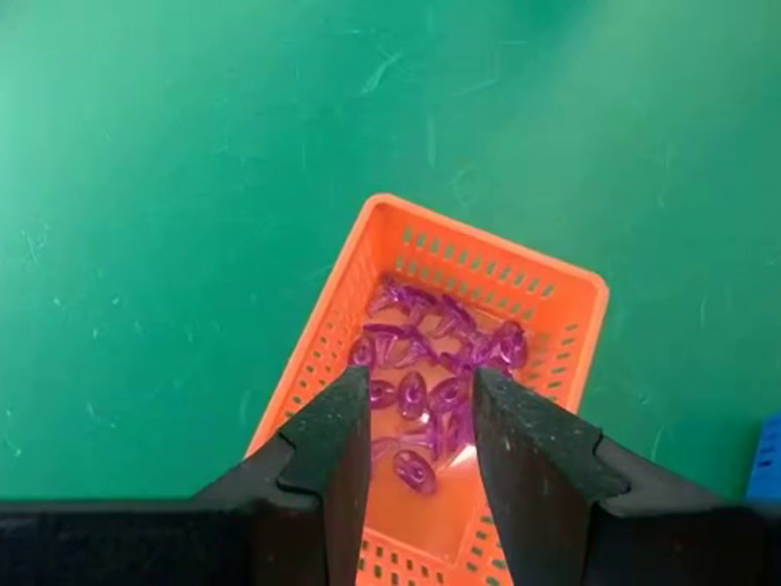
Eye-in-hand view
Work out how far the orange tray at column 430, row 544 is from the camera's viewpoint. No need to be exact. Along the camera's viewing axis, the orange tray at column 430, row 544 is 0.24 meters out.
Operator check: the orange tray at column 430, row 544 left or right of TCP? Aligning the TCP with the orange tray at column 430, row 544 requires a shift to the right.
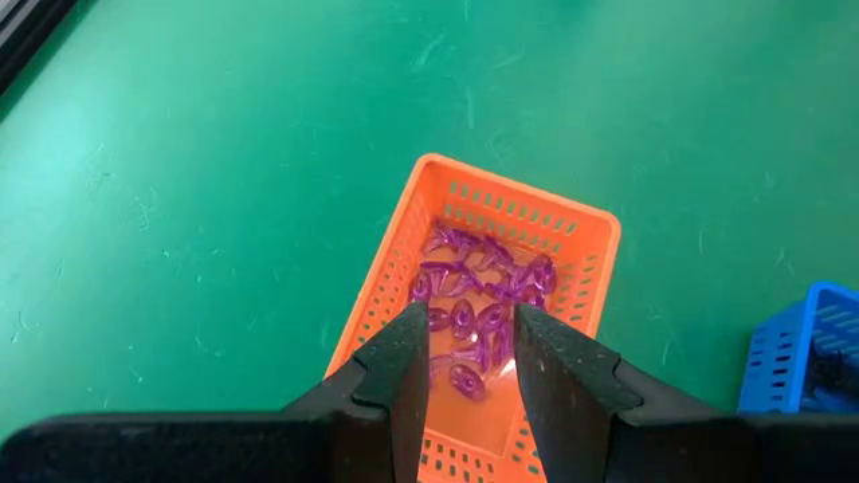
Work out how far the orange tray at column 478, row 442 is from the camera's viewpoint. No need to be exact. Along the camera's viewing axis, the orange tray at column 478, row 442 is 0.24 meters out.
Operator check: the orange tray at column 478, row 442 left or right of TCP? Aligning the TCP with the orange tray at column 478, row 442 requires a shift to the right.
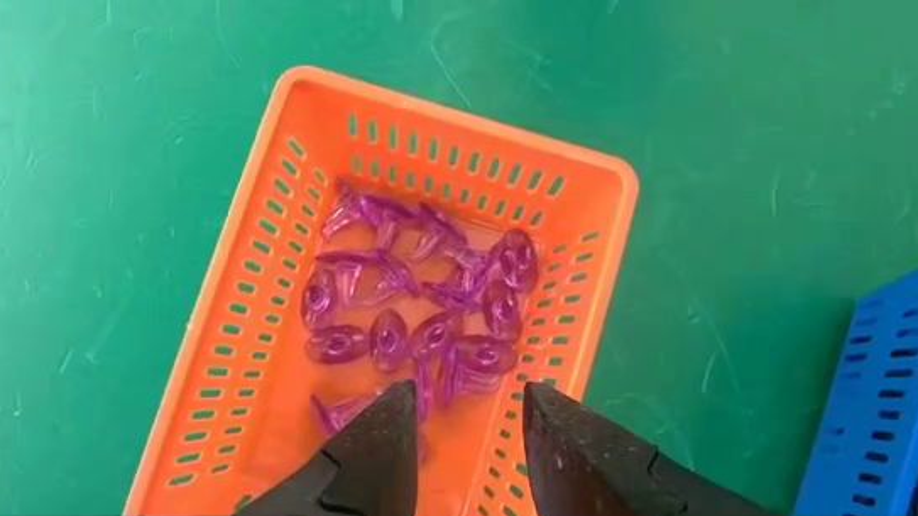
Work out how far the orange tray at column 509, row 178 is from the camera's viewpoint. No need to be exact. Along the camera's viewing axis, the orange tray at column 509, row 178 is 0.18 meters out.
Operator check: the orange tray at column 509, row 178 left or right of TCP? Aligning the TCP with the orange tray at column 509, row 178 requires a shift to the right.
